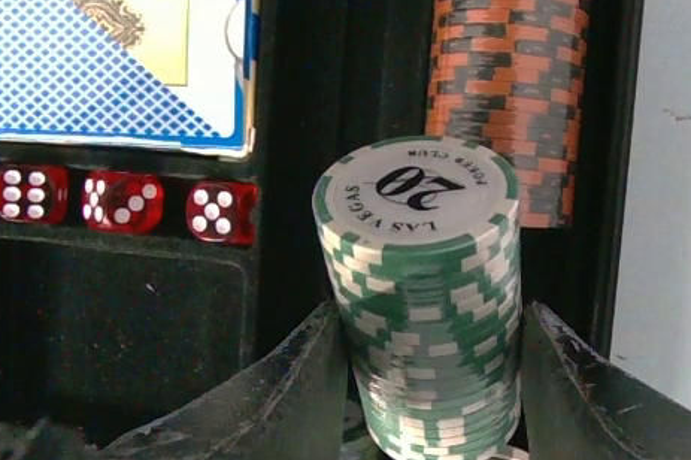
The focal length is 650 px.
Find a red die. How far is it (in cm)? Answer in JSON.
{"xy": [29, 187], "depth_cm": 19.5}
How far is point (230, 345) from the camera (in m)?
0.205
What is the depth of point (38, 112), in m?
0.190
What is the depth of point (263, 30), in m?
0.178
